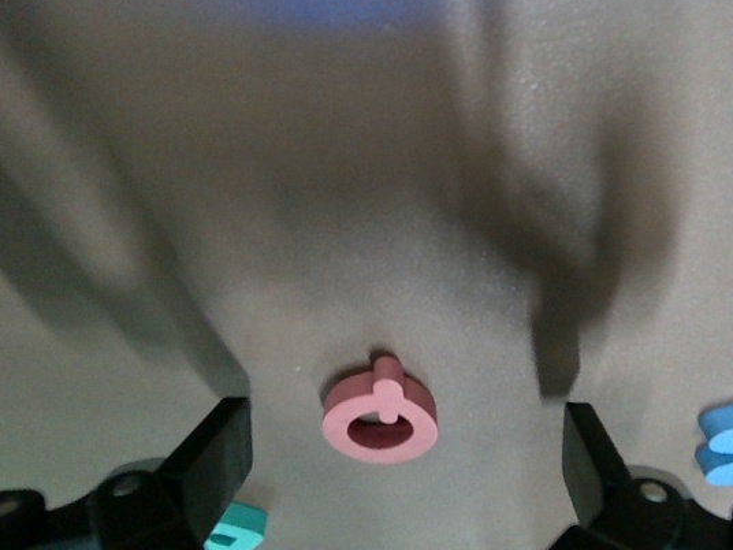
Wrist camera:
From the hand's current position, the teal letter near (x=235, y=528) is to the left.
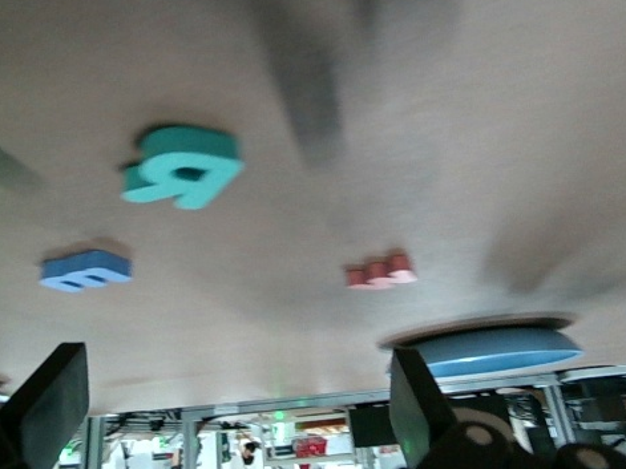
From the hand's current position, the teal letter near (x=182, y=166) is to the left.
